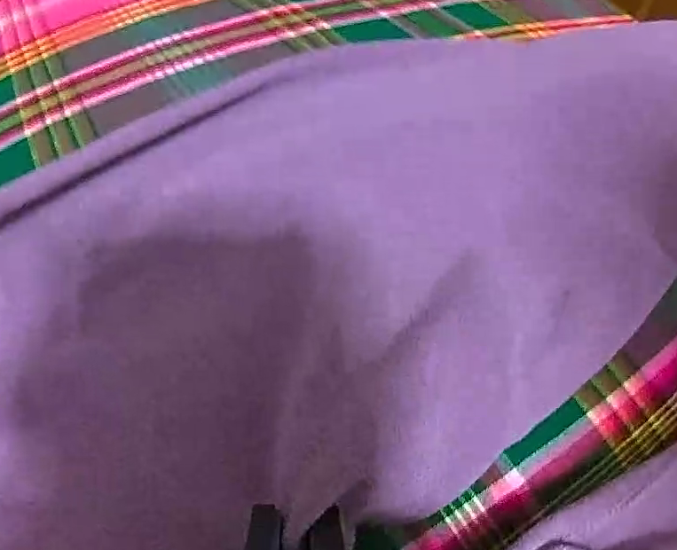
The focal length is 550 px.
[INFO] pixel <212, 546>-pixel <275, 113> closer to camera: Pixel <212, 546>.
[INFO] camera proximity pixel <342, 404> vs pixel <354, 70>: Pixel <342, 404>.
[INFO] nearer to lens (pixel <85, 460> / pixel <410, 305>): Pixel <85, 460>.
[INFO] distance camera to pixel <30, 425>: 13.8 cm.
